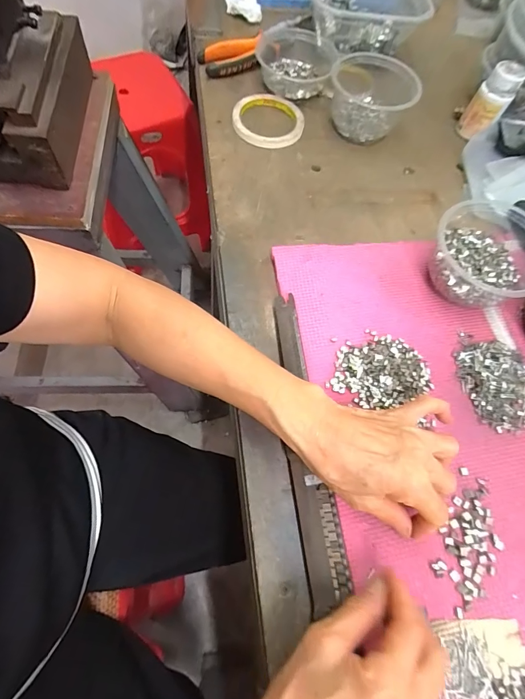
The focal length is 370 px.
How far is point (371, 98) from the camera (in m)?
0.48
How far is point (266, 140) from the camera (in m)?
0.50
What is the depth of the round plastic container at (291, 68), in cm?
54.2
